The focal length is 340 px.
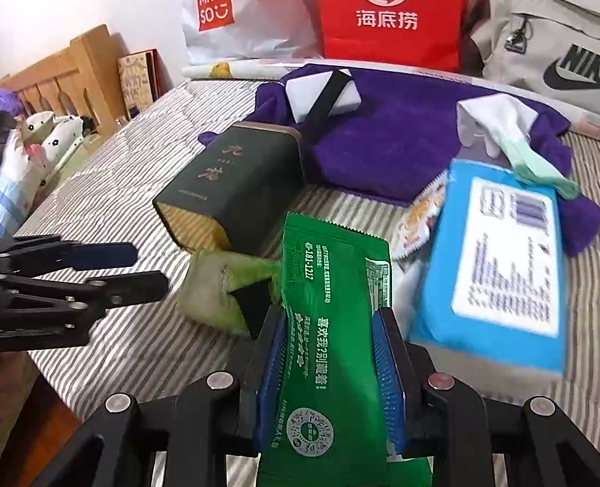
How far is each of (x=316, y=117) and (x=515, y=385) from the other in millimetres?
328

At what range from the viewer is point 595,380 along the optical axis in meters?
0.159

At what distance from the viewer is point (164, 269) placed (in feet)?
0.952

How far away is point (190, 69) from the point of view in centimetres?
56.4

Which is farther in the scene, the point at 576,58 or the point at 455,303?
the point at 576,58

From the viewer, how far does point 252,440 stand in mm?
65

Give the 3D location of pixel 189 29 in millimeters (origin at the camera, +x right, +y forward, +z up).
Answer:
(-213, 515, 390)

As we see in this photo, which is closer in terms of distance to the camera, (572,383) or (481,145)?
(572,383)

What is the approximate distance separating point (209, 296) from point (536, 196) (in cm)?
24.7

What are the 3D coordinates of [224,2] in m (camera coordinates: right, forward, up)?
(-0.132, 0.439, 0.384)

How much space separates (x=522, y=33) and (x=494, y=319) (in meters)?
0.427

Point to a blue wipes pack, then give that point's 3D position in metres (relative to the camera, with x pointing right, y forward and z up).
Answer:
(495, 268), at (0.111, 0.171, -0.016)

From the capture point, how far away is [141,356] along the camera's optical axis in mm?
237

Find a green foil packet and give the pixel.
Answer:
(329, 296)

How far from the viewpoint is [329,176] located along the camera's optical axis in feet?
1.009

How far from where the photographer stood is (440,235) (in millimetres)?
197

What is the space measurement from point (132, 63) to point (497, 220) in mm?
1009

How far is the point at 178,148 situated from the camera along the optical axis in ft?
1.392

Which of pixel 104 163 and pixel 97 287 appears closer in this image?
pixel 97 287
